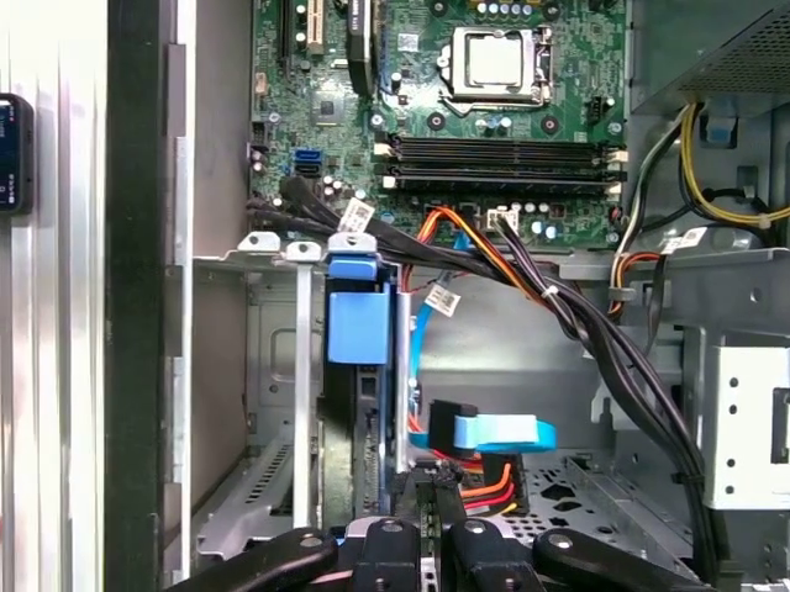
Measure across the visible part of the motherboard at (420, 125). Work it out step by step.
Actual size ≈ 24.1 cm
Edges: (252, 125), (623, 125)
Apparent size = 623 - 252 = 371 px
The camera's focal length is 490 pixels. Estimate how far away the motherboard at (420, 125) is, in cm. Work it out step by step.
Depth = focal length × actual size / apparent size = 490 × 24.1 / 371 = 31.8 cm
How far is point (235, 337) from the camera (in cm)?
30.0
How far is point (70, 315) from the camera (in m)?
0.33
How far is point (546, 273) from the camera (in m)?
0.33
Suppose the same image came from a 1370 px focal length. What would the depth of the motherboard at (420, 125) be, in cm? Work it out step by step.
Depth = focal length × actual size / apparent size = 1370 × 24.1 / 371 = 89.0 cm
